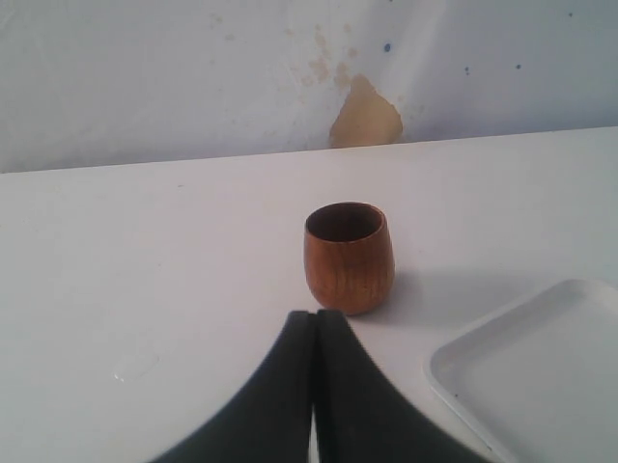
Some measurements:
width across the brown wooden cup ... 7 centimetres
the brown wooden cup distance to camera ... 36 centimetres
